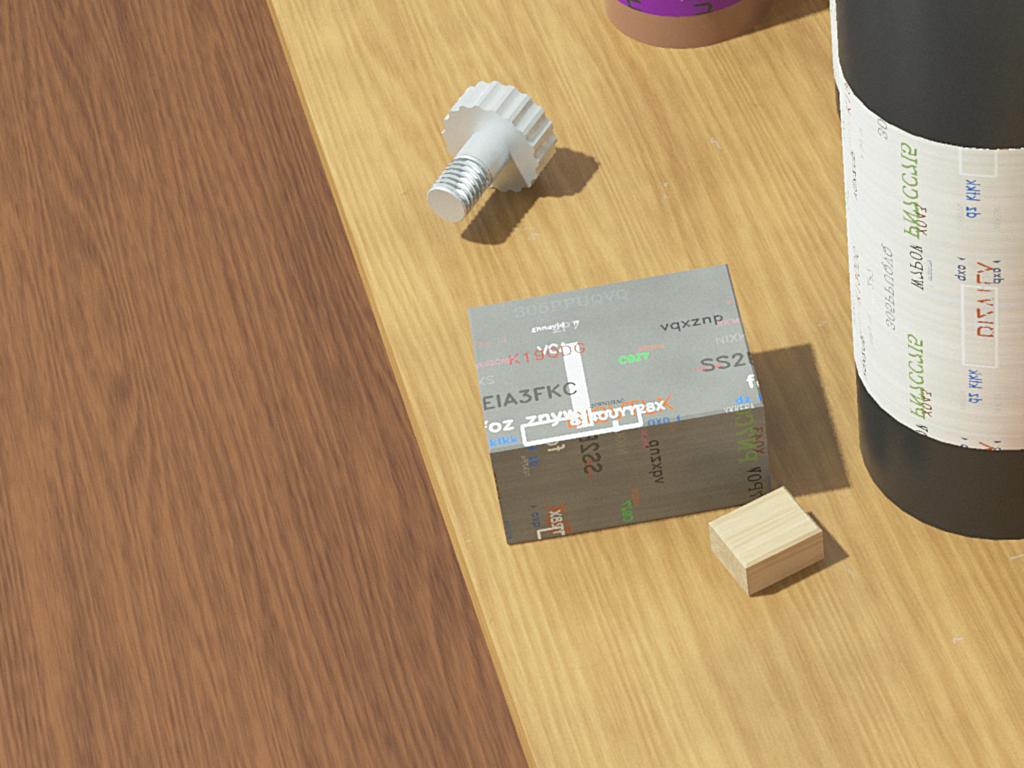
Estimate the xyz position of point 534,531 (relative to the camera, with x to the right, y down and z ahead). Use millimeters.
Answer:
(7, 45, 854)

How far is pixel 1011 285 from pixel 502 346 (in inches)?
6.76

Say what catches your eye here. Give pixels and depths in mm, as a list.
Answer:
- box [620,404]: 833 mm

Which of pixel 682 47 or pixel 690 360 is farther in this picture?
pixel 682 47

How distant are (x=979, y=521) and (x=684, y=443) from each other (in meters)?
0.09

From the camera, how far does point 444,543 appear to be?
1955 mm

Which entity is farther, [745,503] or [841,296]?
[841,296]

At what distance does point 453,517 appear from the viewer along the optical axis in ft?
2.85

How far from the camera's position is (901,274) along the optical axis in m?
0.77

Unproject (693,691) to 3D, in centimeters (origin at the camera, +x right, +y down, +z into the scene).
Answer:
(5.3, 9.0, 80.8)

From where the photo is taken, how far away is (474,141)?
3.128 feet

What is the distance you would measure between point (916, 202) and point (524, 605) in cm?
18.1

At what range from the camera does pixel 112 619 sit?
1.95 metres

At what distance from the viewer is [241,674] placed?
189.5 centimetres

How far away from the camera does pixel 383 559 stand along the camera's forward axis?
1.95 meters

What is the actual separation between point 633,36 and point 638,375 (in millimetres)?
222

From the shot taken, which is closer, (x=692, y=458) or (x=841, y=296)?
(x=692, y=458)

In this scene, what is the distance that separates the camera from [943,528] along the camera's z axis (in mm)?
838
